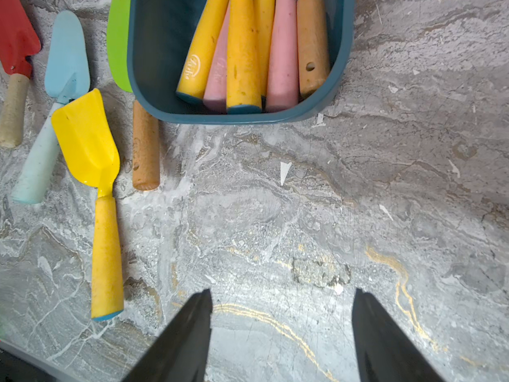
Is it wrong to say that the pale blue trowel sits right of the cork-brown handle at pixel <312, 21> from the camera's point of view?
Yes.

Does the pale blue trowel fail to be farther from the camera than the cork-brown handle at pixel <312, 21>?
No.

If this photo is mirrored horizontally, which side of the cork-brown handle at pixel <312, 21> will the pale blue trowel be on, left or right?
Right.

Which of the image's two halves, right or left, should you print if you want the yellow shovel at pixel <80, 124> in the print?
Left.

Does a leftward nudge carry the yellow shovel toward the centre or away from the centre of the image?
Away from the centre.

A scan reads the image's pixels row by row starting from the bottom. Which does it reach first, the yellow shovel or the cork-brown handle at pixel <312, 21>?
The yellow shovel.

